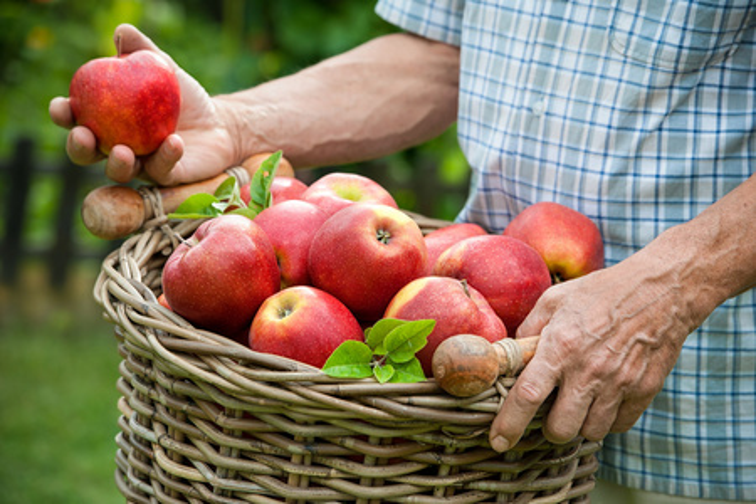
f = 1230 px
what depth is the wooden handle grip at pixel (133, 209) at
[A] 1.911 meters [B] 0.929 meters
[B]
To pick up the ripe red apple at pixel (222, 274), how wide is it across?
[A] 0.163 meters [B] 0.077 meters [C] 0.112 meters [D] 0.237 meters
[B]
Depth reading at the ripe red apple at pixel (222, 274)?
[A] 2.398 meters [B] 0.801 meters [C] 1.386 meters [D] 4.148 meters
[B]
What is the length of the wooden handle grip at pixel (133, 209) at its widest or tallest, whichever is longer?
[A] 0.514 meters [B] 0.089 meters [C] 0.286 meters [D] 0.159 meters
[D]
